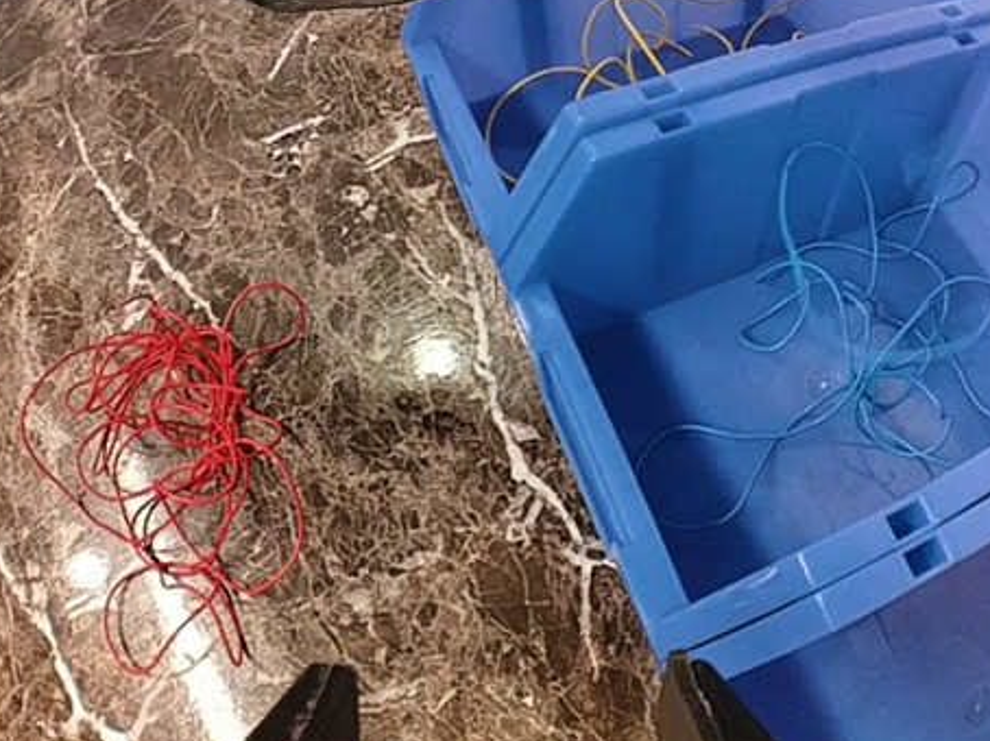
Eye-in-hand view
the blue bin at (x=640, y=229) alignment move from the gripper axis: right 4.9 centimetres, up 0.0 centimetres
